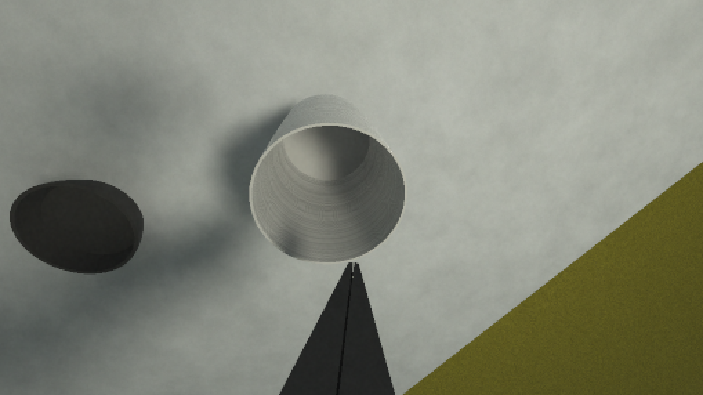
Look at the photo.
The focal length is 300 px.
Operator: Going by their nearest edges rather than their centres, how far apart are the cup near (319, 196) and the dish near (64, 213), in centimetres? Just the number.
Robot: 15.0
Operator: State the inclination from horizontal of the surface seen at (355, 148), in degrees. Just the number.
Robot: 0
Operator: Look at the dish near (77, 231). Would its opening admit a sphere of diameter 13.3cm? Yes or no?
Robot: No.
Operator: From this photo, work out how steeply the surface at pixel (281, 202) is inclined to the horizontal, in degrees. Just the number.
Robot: 90
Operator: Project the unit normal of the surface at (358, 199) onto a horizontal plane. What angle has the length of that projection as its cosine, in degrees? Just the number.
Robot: 1
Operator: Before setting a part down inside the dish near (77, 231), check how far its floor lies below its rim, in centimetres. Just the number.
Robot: 2.1
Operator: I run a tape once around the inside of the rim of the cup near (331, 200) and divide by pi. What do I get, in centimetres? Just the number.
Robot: 9.1
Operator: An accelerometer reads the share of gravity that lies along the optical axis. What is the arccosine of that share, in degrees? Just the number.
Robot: 26
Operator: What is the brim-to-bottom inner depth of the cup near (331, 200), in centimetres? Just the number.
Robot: 14.3
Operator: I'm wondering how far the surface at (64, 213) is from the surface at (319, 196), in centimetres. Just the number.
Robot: 24.8
